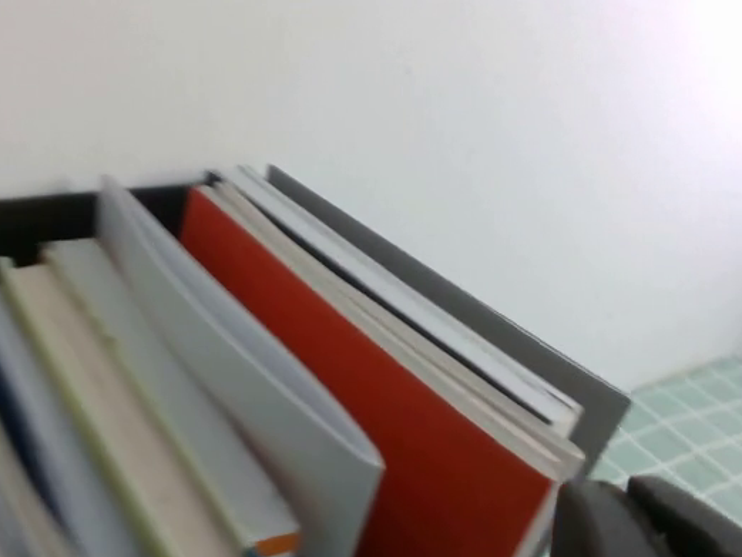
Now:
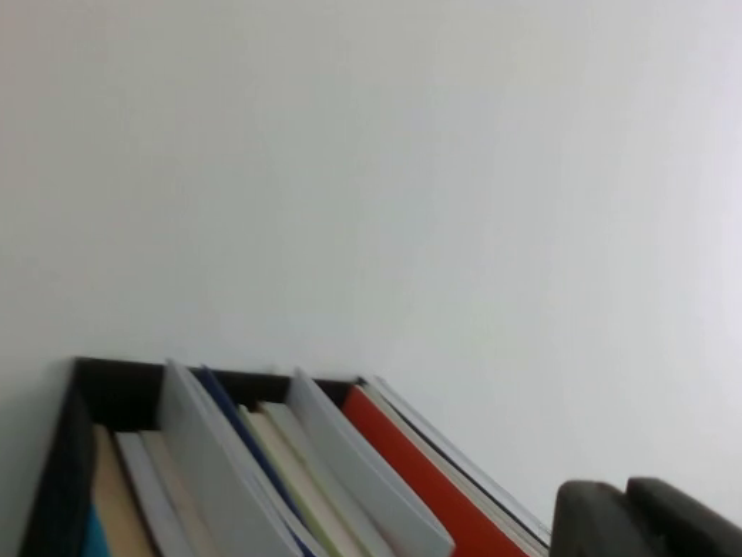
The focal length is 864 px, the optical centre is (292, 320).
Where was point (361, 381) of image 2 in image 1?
[212, 178]
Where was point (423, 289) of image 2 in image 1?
[292, 15]
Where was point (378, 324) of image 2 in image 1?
[227, 83]
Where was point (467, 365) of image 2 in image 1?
[378, 131]
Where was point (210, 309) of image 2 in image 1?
out of view
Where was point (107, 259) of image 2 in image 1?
out of view
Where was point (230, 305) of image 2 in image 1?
out of view
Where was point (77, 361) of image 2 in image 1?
out of view
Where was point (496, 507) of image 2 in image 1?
[450, 368]
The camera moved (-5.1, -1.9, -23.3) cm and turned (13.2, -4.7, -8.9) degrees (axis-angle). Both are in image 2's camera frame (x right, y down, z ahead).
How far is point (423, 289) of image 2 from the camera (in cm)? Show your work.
In image 1: (292, 15)
Lens distortion: small
Corrected for the turn = (292, 15) rotated by (-13.2, 4.7, 8.9) degrees = (391, 233)
Shift in y = 233 − 289 = -56 px
Pixels from centre = 233 − 320 = -87 px
Depth = (focal length × move down − pixels from centre × move ahead) ÷ shift = (864 × (-1.9) − (-87) × (-23.3)) ÷ (-56) = (-1641.6 − 2027.1) ÷ (-56) = -3668.7 ÷ (-56) = 65.5 cm
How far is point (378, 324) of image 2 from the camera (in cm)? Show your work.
In image 1: (227, 83)
Lens distortion: small
Corrected for the turn = (227, 83) rotated by (-13.2, 4.7, 8.9) degrees = (320, 286)
Shift in x = 320 − 378 = -58 px
Pixels from centre = 320 − 292 = 28 px
Depth = (focal length × move right − pixels from centre × move ahead) ÷ shift = (864 × (-5.1) − 28 × (-23.3)) ÷ (-58) = (-4406.4 − (-652.4)) ÷ (-58) = -3754 ÷ (-58) = 64.7 cm
